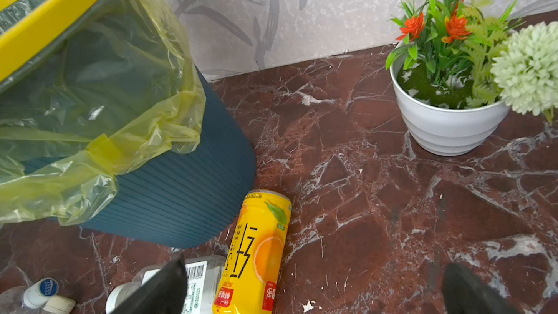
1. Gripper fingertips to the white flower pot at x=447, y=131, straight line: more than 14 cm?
yes
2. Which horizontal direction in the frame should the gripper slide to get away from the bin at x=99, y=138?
right
